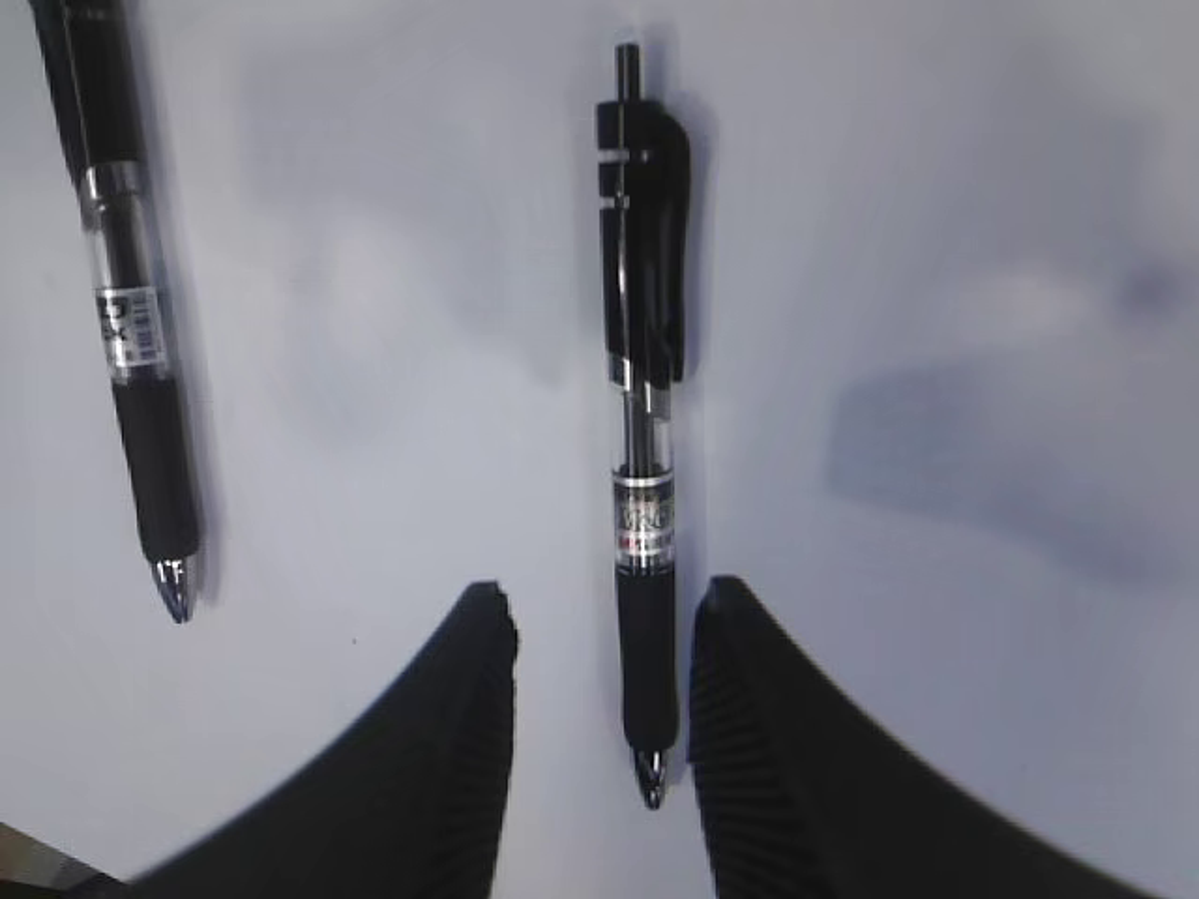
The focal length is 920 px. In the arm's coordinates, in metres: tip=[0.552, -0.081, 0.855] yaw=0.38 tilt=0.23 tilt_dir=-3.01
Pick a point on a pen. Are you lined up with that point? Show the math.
Pen: pixel (643, 141)
Where the gripper would land: (653, 450)
Offset right in the image: about -0.003 m
Offset up in the image: about 0.054 m
Image right, in the arm's axes = (cos(yaw), sin(yaw)) = (cos(0.38), sin(0.38)) = (0.929, 0.371)
Image up, in the arm's axes = (-sin(yaw), cos(yaw)) = (-0.371, 0.929)
Move = offset right * image right + offset up * image up = -0.003 * (0.929, 0.371) + 0.054 * (-0.371, 0.929) = (-0.023, 0.049) m
Target = tip + move = (0.552, -0.081) + (-0.023, 0.049) = (0.529, -0.032) m
Length of the move = sqrt((-0.023)^2 + 0.049^2) = 0.054 m
Lined up (within 0.02 m)? 0.054 >= 0.02, so no
